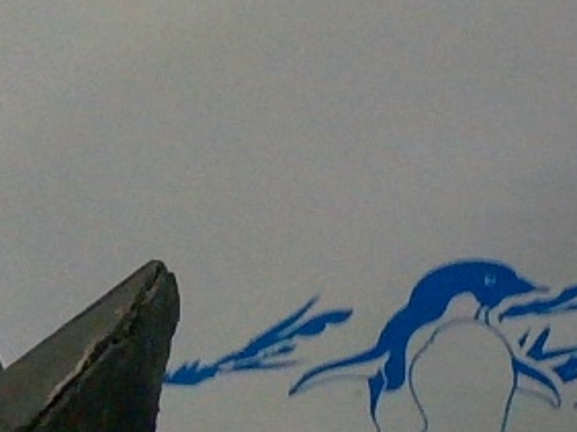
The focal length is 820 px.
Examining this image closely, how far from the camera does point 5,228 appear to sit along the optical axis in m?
0.31

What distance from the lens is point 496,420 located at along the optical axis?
1.054ft

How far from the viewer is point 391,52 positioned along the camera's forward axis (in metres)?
0.23

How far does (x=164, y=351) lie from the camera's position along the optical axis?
0.10 meters

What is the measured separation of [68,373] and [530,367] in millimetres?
247

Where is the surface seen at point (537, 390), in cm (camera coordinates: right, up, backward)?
(9.4, -6.6, -30.7)

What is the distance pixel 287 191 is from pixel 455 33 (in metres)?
0.08

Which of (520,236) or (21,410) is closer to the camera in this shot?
(21,410)

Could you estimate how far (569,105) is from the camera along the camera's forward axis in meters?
0.23

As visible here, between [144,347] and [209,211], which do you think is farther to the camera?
[209,211]

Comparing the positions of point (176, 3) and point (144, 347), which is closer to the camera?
point (144, 347)

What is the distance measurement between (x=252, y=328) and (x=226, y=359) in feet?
0.07

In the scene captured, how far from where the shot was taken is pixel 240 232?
0.29 m

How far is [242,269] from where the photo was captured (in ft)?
0.97

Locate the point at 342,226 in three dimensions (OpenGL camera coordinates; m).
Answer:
(0.019, -0.003, -0.277)

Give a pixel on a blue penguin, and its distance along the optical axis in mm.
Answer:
(451, 371), 309 mm

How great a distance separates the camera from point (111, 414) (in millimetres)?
90

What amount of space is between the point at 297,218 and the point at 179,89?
5.8 centimetres
